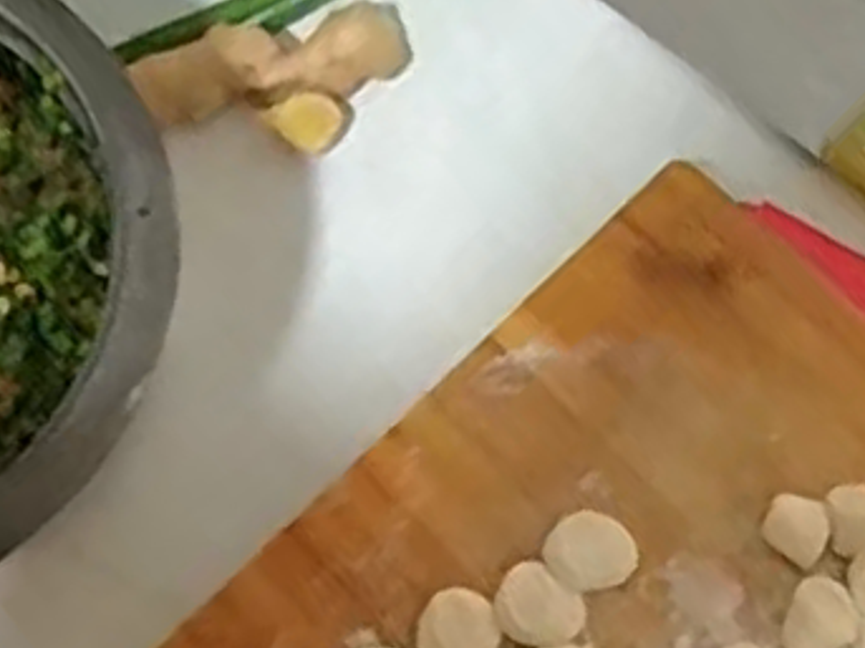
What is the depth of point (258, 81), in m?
0.610
